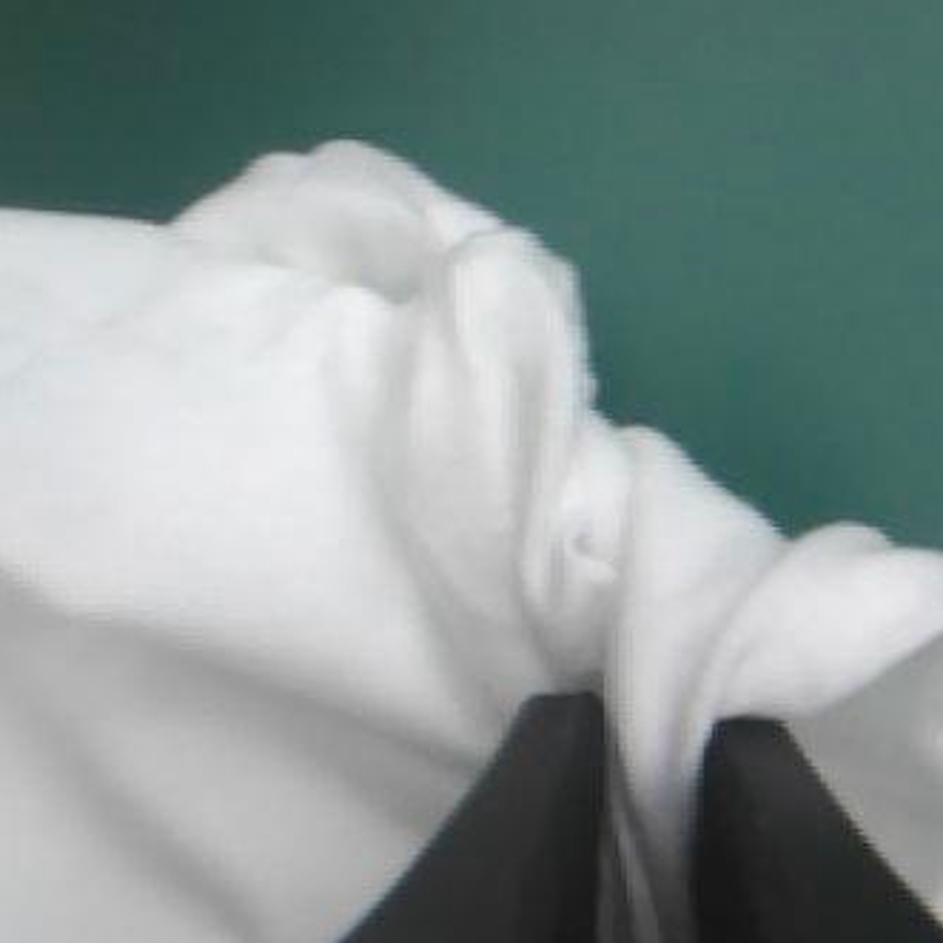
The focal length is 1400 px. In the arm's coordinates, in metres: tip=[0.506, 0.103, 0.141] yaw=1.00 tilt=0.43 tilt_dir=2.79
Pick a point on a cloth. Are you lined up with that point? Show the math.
Cloth: at (163, 551)
Where the gripper would land: (646, 796)
Offset right in the image ≈ -0.051 m
Offset up in the image ≈ 0.020 m
Image right, in the arm's axes = (cos(yaw), sin(yaw)) = (cos(1.00), sin(1.00)) = (0.540, 0.841)
Image up, in the arm's axes = (-sin(yaw), cos(yaw)) = (-0.841, 0.540)
Move = offset right × image right + offset up × image up = -0.051 × (0.540, 0.841) + 0.020 × (-0.841, 0.540) = (-0.044, -0.032) m
Target = tip + move = (0.506, 0.103) + (-0.044, -0.032) = (0.462, 0.071) m
Length of the move = √((-0.044)² + (-0.032)²) = 0.054 m
Lined up (within 0.02 m)? 0.054 ≥ 0.02, so no
